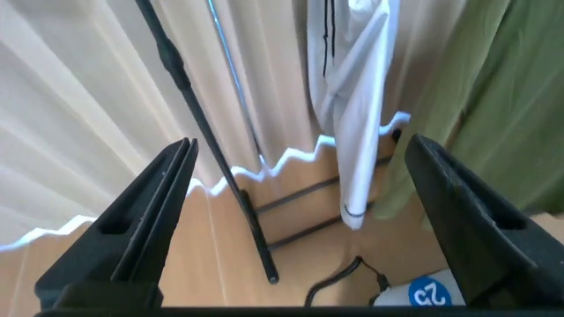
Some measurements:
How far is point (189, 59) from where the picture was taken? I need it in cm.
Estimated at 77.4 centimetres.
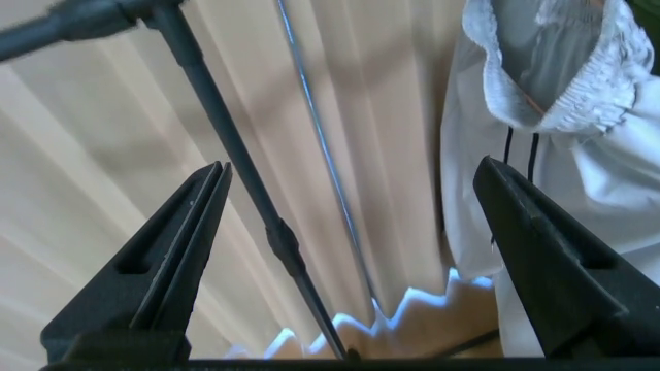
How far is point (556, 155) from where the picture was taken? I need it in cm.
Estimated at 31.6 centimetres.
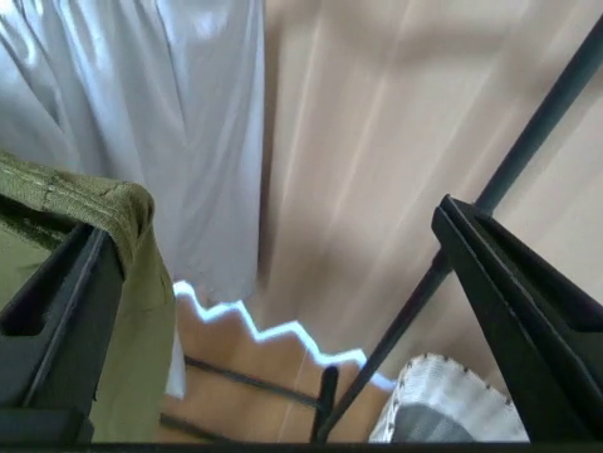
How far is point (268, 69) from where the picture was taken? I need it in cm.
Estimated at 56.4 centimetres.
